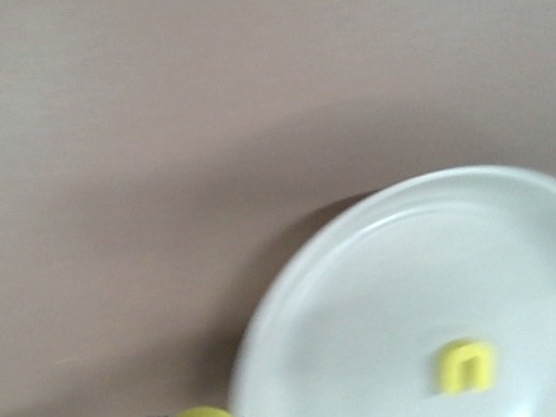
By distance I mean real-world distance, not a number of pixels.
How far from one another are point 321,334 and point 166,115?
4.43 inches

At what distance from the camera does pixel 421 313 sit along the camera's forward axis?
260 mm

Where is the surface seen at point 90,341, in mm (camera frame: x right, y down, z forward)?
(-77, 55, 229)

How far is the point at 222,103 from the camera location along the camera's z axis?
9.17 inches

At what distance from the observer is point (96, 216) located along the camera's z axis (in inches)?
8.85

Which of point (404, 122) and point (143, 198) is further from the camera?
point (404, 122)

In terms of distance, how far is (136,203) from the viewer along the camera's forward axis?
0.23 metres

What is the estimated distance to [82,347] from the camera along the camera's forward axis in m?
0.23

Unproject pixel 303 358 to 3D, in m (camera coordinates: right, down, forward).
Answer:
(0.011, 0.065, 0.247)

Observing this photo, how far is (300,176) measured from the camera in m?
0.24

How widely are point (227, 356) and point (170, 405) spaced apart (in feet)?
0.11

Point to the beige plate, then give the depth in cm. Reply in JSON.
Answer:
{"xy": [361, 317], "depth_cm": 25.3}

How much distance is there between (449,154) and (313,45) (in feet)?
0.25

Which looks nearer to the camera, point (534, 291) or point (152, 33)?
point (152, 33)

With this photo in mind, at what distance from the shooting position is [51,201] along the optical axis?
0.22 m

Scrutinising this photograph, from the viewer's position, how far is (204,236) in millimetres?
236

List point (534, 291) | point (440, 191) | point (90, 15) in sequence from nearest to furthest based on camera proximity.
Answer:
1. point (90, 15)
2. point (440, 191)
3. point (534, 291)

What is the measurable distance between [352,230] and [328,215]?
0.054ft
